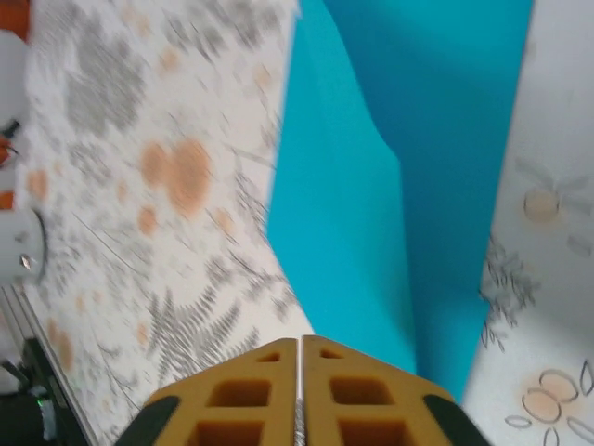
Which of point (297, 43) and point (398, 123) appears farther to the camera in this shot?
point (297, 43)

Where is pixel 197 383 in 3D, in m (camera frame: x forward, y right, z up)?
(0.069, -0.019, -0.031)

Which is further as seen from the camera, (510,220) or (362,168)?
(362,168)

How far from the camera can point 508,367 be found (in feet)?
0.37

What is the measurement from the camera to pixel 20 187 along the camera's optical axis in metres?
0.46

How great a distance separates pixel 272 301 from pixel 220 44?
0.14 m

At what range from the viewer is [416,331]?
5.06 inches

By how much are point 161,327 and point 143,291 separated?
0.03 m

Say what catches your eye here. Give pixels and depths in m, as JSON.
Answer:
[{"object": "folded paper", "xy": [408, 167], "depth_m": 0.130}]

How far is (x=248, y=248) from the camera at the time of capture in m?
0.19

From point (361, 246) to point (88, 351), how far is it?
0.971 ft

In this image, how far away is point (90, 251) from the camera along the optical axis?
317 millimetres

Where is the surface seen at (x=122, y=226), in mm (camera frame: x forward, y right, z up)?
(276, -133, -3)

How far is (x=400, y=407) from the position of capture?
0.200ft

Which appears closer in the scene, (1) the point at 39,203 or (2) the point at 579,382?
(2) the point at 579,382

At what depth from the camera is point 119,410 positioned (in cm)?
28.4

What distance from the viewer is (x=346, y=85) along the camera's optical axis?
0.15m

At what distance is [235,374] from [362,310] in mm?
80
